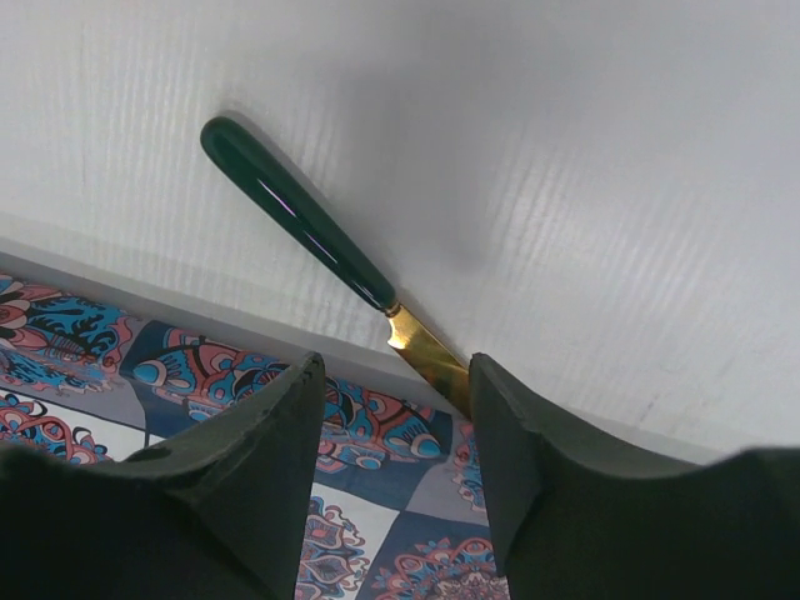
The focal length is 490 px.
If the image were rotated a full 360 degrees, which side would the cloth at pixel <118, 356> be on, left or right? left
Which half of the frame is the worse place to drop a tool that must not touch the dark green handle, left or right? left
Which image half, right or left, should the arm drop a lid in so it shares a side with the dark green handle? left
